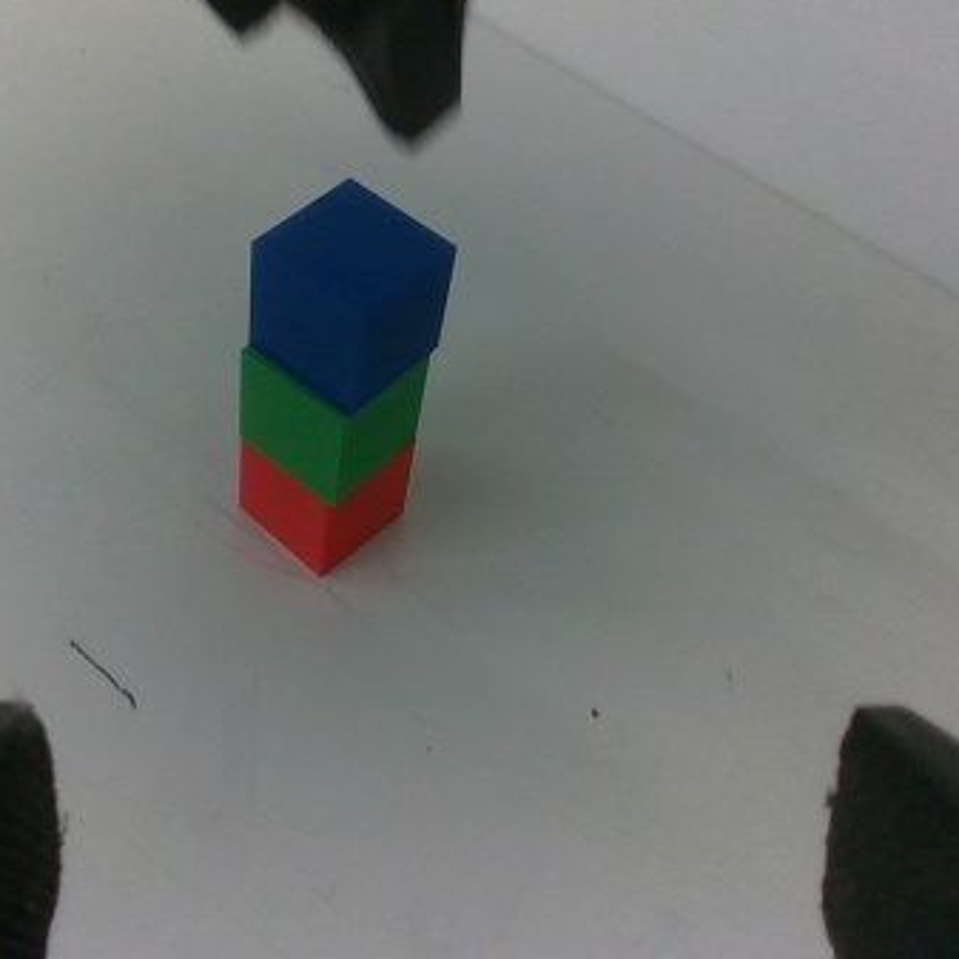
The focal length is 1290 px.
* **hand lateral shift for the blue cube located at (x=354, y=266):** Left by 1.7 centimeters.
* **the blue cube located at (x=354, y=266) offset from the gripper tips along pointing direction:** 30.9 centimeters.
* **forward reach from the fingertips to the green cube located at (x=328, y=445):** 33.4 centimeters.
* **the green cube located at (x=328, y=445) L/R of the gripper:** Left.
